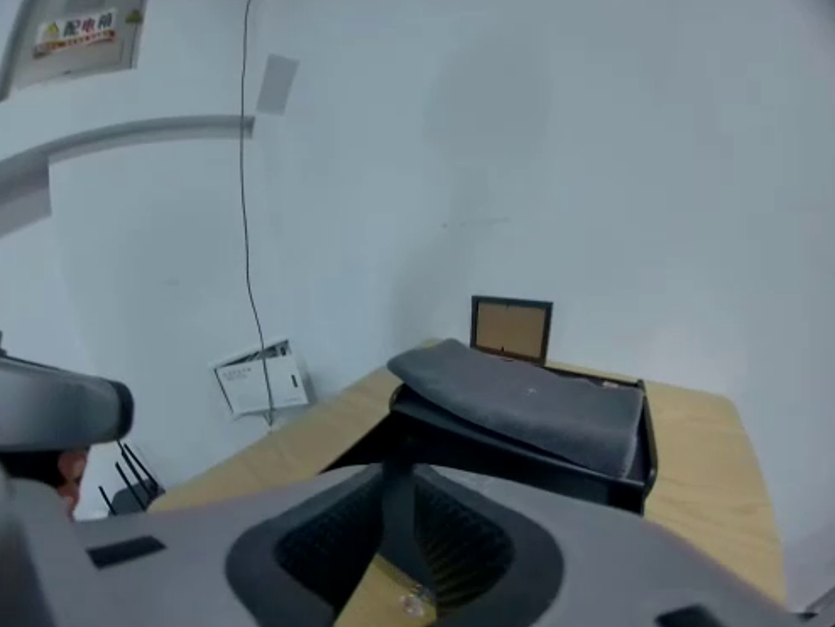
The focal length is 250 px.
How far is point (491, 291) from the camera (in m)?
0.454
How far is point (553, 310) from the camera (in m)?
0.386
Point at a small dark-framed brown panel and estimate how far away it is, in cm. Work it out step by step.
Position in the image: (511, 328)
Endpoints: (471, 327), (549, 333)
Size in the image = √((549 − 471)² + (333 − 327)²) = 78 px
Actual size ≈ 14.4 cm
Depth = focal length × actual size / size in the image = 250 × 14.4 / 78 = 46.2 cm
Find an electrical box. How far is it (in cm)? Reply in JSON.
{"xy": [262, 379], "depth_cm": 81.0}
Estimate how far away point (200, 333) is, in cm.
71.2
